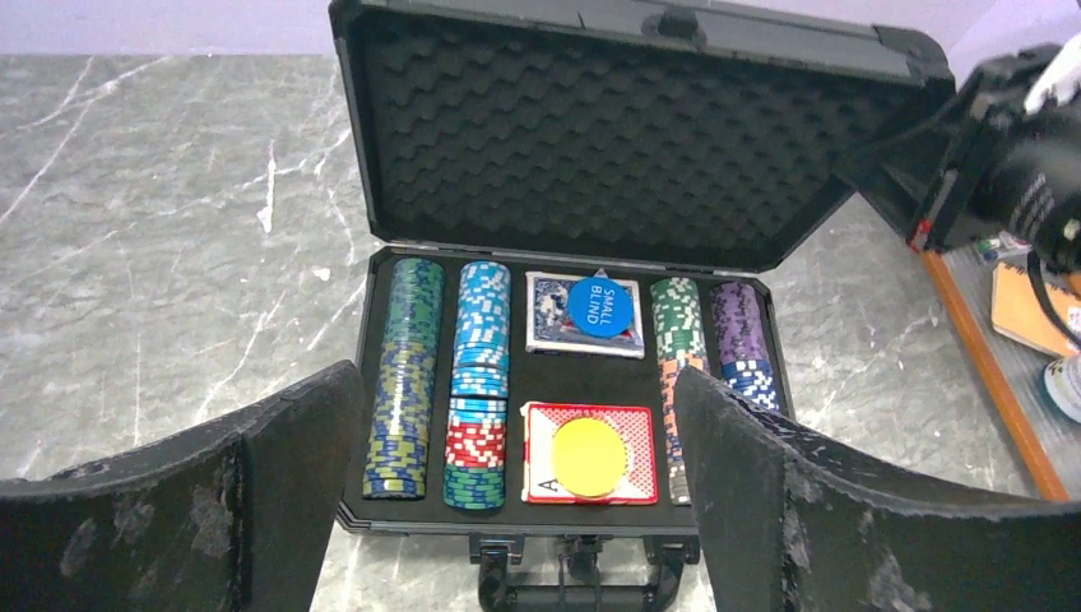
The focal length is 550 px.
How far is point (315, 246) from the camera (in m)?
0.479
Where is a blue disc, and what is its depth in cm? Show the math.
Location: (598, 300)
Edge pixels: (569, 307), (632, 307)
Size in pixels = 632 - 569 = 63 px
Physical size ≈ 4.9 cm
Distance from the camera = focal length × physical size / size in pixels = 550 × 4.9 / 63 = 42.8 cm
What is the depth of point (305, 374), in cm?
42.8
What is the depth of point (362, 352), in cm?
38.2
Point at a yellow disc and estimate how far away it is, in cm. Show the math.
Location: (587, 445)
Edge pixels: (589, 418), (589, 497)
Size in pixels = 497 - 418 = 79 px
Physical size ≈ 5.0 cm
Distance from the camera = focal length × physical size / size in pixels = 550 × 5.0 / 79 = 34.8 cm
